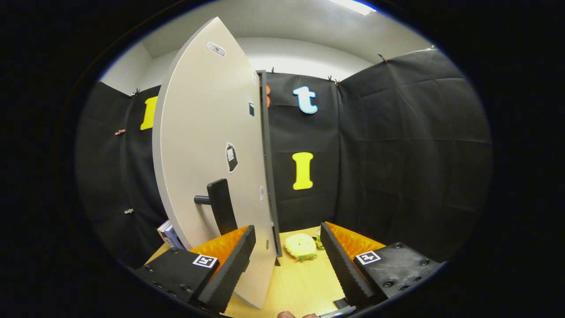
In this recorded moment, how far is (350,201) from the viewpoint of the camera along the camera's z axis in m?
1.040

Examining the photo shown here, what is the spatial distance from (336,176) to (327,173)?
0.089 m

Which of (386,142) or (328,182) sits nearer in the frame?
(386,142)

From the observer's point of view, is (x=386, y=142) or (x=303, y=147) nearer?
(x=386, y=142)

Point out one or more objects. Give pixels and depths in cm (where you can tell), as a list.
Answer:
- black cloth wall (397, 168): 65.4 cm
- wooden tabletop (300, 282)
- pale shoe cabinet door (207, 145)
- pale yellow fluffy slipper (301, 246): 56.8 cm

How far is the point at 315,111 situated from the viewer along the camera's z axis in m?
1.000

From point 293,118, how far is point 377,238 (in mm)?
1166

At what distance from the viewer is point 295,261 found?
55.1 centimetres

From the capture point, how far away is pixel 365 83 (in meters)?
0.735

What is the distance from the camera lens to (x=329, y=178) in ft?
3.503

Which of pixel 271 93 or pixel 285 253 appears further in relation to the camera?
pixel 271 93

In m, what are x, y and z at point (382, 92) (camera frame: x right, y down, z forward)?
(0.600, -0.510, 0.638)

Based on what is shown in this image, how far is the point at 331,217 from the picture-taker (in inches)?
43.76

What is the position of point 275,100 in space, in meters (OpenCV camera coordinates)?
(-0.070, -0.526, 0.932)

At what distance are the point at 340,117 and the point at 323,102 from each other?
0.197 m

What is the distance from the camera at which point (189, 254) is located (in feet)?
0.198

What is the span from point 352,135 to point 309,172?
0.455m

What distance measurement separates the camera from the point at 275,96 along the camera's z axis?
36.57 inches
